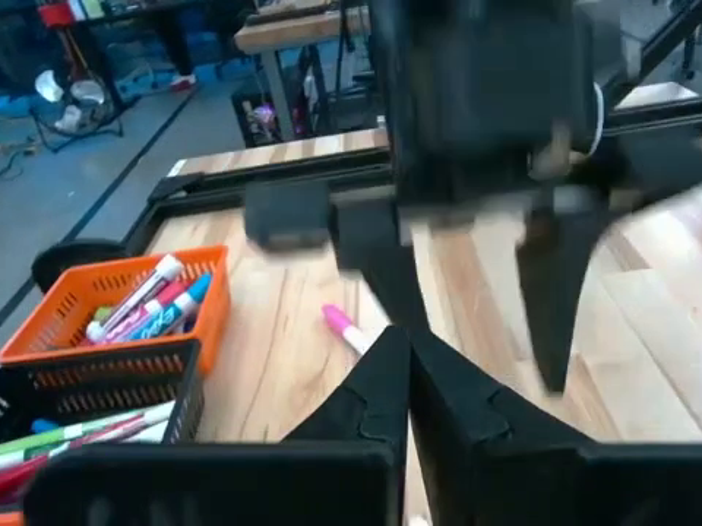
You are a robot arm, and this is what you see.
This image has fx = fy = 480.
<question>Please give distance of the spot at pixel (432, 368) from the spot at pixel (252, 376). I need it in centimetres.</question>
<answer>around 30.1 centimetres</answer>
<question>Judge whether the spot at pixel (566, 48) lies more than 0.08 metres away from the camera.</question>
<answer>yep</answer>
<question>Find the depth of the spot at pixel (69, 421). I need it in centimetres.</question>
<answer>around 35.6 centimetres</answer>
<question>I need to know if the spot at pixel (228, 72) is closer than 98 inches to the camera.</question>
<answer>nope</answer>
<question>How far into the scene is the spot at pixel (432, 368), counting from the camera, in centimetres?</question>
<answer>around 8.3 centimetres</answer>
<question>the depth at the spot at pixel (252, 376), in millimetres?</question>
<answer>around 362 millimetres</answer>
